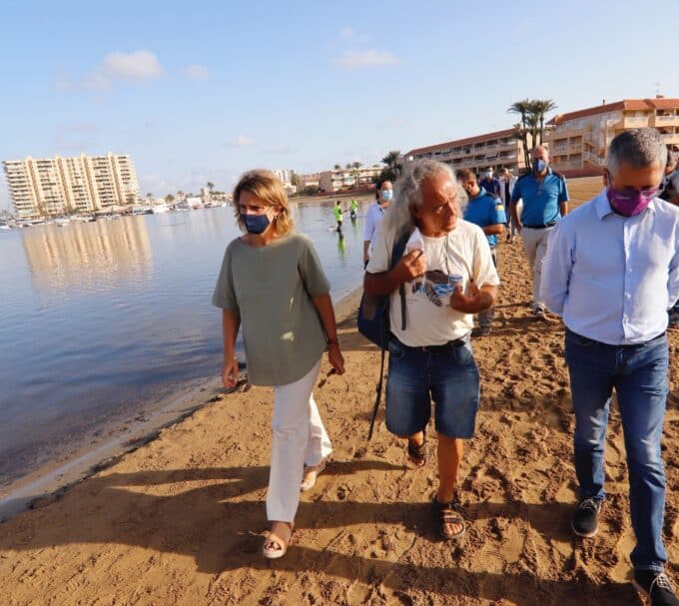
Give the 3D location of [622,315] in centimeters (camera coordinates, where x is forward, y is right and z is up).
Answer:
(201, 124, -6)

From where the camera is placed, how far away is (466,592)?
222cm

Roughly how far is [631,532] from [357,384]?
2.98 meters

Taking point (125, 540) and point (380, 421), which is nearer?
point (125, 540)

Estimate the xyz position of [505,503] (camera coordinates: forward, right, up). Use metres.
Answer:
(2.81, 1.02, -1.23)

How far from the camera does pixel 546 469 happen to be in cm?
308

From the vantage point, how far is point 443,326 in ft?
7.52

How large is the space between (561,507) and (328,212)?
53817 millimetres

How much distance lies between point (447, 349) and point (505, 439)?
1584mm

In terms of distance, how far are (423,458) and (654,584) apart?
1366 millimetres

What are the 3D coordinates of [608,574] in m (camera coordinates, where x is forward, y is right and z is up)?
(2.20, 1.30, -1.31)

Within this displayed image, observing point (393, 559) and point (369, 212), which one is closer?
point (393, 559)

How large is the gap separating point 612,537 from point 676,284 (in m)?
1.37

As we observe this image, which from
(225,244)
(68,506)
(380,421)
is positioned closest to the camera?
(68,506)

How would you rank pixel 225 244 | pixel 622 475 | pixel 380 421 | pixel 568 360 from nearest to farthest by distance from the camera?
pixel 568 360
pixel 622 475
pixel 380 421
pixel 225 244

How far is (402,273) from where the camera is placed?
2150 mm

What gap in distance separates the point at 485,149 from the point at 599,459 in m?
76.5

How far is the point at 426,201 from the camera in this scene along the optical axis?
2.19 metres

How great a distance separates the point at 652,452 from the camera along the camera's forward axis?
1.99 meters

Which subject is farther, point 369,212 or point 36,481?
point 369,212

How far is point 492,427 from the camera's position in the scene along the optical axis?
3703mm

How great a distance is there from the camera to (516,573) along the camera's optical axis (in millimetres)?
2291

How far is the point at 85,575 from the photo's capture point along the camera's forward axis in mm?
2669
